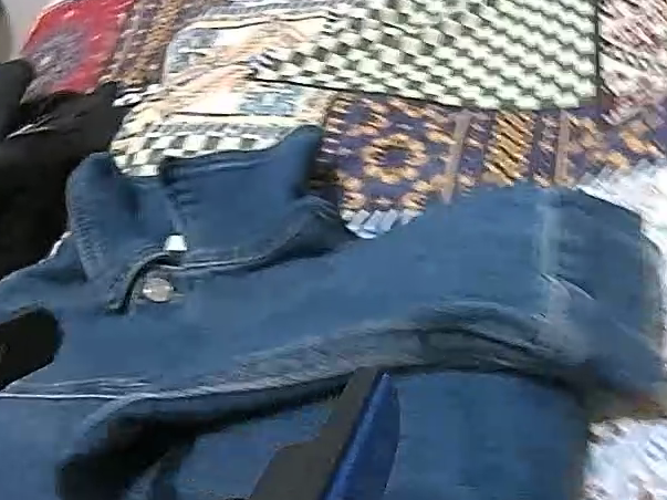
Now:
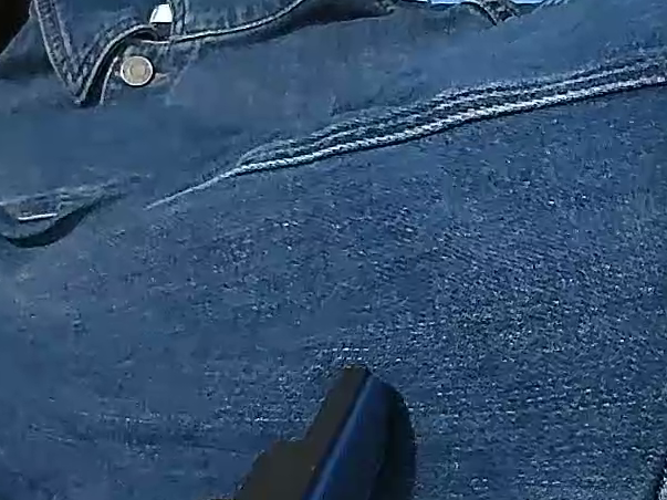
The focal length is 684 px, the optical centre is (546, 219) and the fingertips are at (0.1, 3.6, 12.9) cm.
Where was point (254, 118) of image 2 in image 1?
[252, 334]
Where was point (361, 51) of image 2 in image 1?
[330, 280]
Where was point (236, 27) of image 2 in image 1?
[233, 260]
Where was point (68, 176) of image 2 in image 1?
[107, 370]
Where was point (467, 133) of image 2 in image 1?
[408, 353]
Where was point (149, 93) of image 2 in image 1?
[169, 308]
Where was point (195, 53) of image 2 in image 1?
[202, 279]
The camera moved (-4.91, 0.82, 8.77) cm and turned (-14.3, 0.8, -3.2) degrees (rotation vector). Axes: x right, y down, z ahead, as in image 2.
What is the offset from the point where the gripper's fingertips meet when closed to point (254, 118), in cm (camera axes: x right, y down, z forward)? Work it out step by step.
Match in image 1: (252, 334)
Lens distortion: too large to triangulate
Estimated depth: about 25.3 cm
Right of the camera: about -11.6 cm
Down from the camera: about -4.0 cm
Offset = (right, down, depth) - fingertips = (-11.6, -4.0, 25.3) - (0.1, 3.6, 12.9) = (-11.7, -7.6, 12.4) cm
Between the fingers? no
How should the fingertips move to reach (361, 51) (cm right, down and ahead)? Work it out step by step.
Match in image 1: (330, 280)
Lens distortion: too large to triangulate
Estimated depth: about 27.2 cm
Right of the camera: about -7.7 cm
Down from the camera: about -7.0 cm
Offset = (right, down, depth) - fingertips = (-7.7, -7.0, 27.2) - (0.1, 3.6, 12.9) = (-7.8, -10.6, 14.3) cm
Between the fingers? no
